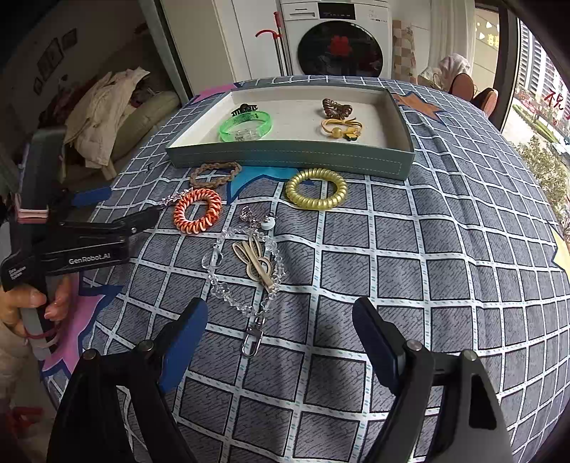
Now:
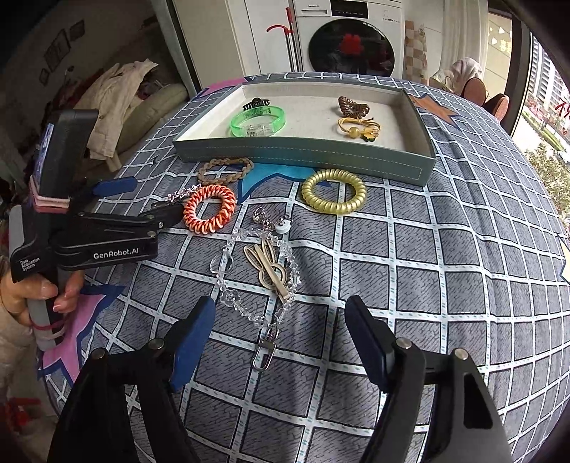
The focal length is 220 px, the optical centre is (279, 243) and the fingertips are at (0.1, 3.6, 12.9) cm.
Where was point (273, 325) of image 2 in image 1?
[260, 313]
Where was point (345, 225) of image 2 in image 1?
[327, 220]
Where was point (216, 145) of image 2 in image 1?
[206, 150]
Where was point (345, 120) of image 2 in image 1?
[328, 121]
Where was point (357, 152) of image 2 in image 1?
[338, 151]
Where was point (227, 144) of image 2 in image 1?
[216, 149]
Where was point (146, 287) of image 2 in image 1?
[144, 285]
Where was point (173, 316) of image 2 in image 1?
[169, 310]
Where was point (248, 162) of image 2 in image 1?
[236, 165]
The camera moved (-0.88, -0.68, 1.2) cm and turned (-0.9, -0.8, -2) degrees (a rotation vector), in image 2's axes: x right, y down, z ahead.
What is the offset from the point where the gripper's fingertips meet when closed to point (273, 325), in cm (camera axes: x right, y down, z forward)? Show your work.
Same point in image 1: (260, 313)
Lens distortion: small
Corrected for the turn = (260, 313) rotated by (0.9, 0.8, 2) degrees = (261, 308)
Shift in y = 308 - 325 = -17 px
Pixels from centre = 308 - 243 = 65 px
Depth = (focal length * move down - pixels from centre * move ahead) / shift = (220 * (-0.68) - 65 * 1.2) / (-17) = (-149.6 - 78) / (-17) = -227.6 / (-17) = 13.4 cm
Right of the camera: about -0.3 cm
Down from the camera: about 5.3 cm
From the fingertips = (right, down, depth) - fingertips = (-0.3, 5.3, 13.4) - (0.1, 3.6, 12.9) = (-0.4, 1.7, 0.5) cm
Between the fingers? maybe
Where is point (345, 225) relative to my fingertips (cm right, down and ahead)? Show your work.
Same point in image 1: (327, 220)
Lens distortion: too large to triangulate
Estimated depth: about 16.8 cm
Right of the camera: about 5.3 cm
Down from the camera: about -1.4 cm
From the fingertips = (right, down, depth) - fingertips = (5.3, -1.4, 16.8) - (0.1, 3.6, 12.9) = (5.2, -5.0, 3.9) cm
Between the fingers? no
